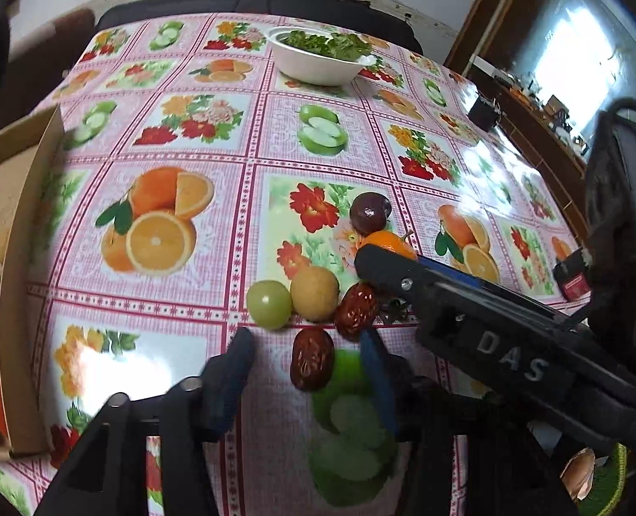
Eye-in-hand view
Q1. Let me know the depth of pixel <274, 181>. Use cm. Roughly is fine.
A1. 18

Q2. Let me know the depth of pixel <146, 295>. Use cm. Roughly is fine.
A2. 12

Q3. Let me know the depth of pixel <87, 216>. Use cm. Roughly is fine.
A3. 13

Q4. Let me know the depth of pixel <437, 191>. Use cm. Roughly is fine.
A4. 23

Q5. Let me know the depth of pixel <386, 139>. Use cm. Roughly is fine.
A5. 26

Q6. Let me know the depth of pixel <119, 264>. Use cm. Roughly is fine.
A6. 12

